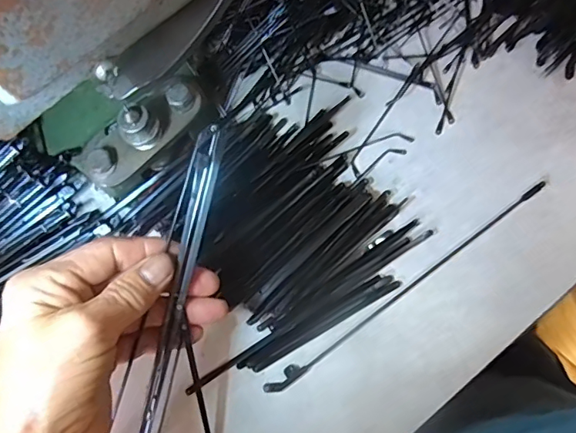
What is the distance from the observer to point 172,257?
24.4cm

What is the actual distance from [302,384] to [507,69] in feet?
0.777

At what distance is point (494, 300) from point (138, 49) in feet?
0.787

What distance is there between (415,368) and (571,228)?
125 mm

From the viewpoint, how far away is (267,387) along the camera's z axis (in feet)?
0.940

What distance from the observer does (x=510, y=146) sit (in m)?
0.321

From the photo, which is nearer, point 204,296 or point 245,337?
point 204,296

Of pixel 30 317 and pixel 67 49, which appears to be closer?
pixel 67 49

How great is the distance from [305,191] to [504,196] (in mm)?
122

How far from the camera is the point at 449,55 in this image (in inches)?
13.10

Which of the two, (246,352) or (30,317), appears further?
(246,352)

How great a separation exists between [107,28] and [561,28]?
28.8 cm

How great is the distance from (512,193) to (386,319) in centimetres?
11.1

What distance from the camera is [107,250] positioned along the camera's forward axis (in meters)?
0.231

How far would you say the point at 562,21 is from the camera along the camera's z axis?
32.4 centimetres

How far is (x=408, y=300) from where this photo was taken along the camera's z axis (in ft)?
0.982

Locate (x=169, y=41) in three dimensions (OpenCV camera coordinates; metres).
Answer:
(-0.057, -0.085, 0.242)

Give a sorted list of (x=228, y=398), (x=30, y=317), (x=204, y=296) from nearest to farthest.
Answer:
(x=30, y=317) < (x=204, y=296) < (x=228, y=398)

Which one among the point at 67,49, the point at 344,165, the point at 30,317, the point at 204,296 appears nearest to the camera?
the point at 67,49

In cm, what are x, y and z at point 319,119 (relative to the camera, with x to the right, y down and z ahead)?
(2.1, -6.3, 32.8)

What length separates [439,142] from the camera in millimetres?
322

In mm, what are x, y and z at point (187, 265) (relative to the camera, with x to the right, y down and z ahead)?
(-50, 24, 245)

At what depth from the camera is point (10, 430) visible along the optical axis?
0.582 ft
